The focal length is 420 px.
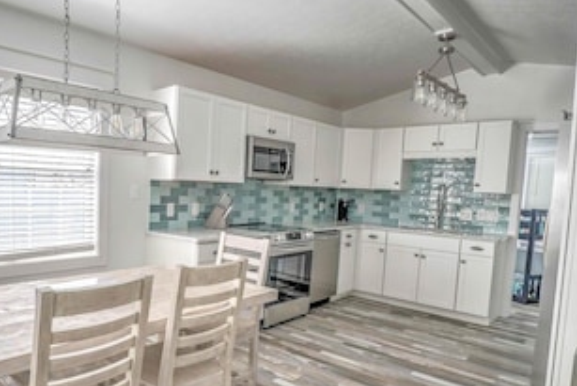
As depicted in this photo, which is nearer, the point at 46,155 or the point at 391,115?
the point at 46,155

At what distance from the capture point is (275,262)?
401 cm

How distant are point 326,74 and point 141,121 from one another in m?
3.04

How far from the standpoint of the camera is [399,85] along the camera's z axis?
542 centimetres

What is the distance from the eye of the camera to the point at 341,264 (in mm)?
5051

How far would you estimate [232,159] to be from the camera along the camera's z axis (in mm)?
3935

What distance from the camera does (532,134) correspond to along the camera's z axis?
529 centimetres

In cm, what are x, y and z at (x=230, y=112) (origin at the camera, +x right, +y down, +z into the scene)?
(-59, -73, 390)

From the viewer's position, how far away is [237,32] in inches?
134

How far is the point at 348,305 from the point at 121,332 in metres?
3.75

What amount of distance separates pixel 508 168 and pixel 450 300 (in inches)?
56.2

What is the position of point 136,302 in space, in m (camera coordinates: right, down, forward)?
(-0.54, 0.38, 1.36)

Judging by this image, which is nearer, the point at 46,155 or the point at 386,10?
the point at 46,155

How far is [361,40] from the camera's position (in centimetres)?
395

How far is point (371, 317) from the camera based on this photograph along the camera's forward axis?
4.55m

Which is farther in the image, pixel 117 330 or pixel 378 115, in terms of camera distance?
pixel 378 115

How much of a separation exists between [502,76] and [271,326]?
3636 millimetres

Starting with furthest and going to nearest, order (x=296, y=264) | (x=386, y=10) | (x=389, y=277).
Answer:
(x=389, y=277) > (x=296, y=264) > (x=386, y=10)

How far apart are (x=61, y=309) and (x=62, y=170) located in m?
2.13

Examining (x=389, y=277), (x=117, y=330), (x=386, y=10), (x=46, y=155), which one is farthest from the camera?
(x=389, y=277)

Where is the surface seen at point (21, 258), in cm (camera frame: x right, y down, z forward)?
(-187, 46, 257)

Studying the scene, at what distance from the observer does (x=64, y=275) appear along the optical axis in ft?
9.14

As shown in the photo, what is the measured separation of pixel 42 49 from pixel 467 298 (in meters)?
4.43
